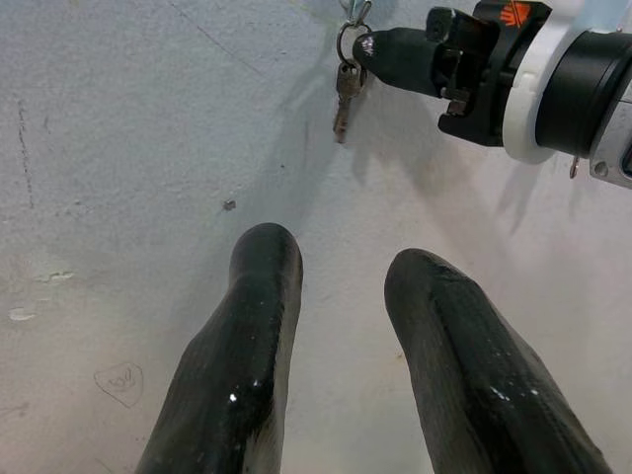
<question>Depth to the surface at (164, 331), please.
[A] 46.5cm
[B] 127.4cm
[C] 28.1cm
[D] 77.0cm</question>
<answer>C</answer>
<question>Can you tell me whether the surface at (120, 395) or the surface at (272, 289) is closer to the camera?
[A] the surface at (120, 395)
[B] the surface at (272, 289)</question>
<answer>B</answer>
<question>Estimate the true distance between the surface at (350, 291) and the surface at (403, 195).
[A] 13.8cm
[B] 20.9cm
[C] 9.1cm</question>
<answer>C</answer>
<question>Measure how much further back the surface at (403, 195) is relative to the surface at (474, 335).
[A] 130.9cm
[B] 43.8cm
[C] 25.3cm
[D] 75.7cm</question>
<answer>C</answer>
